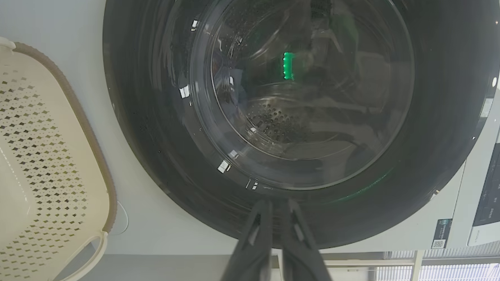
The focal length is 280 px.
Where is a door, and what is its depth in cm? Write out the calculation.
Position in the image: (149, 130)
Edge pixels: (112, 105), (484, 105)
Size in pixels = 484 - 112 = 372 px
Real size: about 51.2 cm
Distance from the camera = focal length * real size / size in pixels = 280 * 51.2 / 372 = 38.5 cm
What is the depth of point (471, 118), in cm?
35.3
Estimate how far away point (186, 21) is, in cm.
36.6
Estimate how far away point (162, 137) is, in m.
0.399
